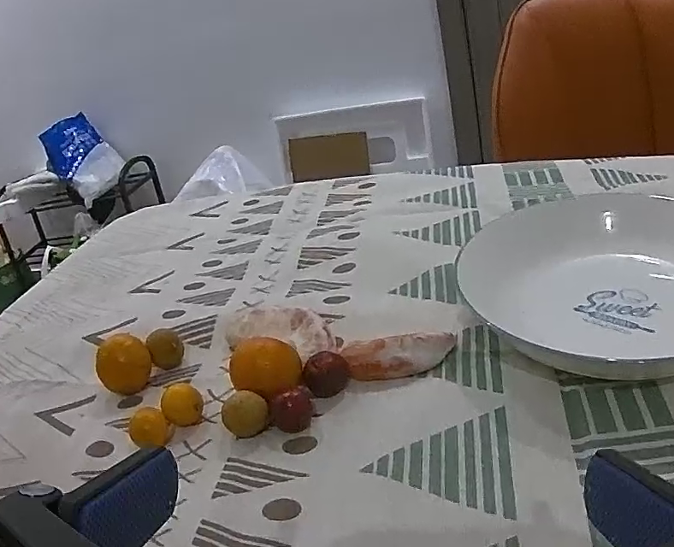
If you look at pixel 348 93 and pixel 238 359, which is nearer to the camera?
pixel 238 359

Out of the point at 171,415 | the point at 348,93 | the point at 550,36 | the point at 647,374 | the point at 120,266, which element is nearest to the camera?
the point at 647,374

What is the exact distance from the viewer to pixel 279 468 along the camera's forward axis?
315mm

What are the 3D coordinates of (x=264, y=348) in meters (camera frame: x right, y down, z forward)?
(-0.041, 0.042, 0.356)

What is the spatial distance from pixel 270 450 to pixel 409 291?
0.164 metres

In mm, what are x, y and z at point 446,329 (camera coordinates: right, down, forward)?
(68, 35, 393)

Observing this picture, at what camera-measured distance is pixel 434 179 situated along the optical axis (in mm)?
629

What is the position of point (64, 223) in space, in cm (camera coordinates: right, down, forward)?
(-98.9, -18.7, 217.0)

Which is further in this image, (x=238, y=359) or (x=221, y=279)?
(x=221, y=279)

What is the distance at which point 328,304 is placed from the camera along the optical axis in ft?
1.460

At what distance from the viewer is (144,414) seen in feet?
1.141

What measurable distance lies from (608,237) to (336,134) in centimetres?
149.8

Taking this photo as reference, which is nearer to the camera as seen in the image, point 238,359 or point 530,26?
point 238,359

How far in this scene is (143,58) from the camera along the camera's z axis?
1.922 m

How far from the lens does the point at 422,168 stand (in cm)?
186.4

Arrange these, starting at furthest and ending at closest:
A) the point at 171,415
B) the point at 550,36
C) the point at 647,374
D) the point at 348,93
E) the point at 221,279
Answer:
the point at 348,93 → the point at 550,36 → the point at 221,279 → the point at 171,415 → the point at 647,374

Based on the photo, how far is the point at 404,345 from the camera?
0.359m

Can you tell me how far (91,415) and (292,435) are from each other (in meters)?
0.145

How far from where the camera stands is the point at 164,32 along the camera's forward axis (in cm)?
186.8

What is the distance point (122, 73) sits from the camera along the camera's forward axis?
1961 mm

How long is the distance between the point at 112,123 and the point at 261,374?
1.936 metres

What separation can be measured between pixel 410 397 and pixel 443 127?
1.586 meters

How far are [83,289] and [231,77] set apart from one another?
1464mm
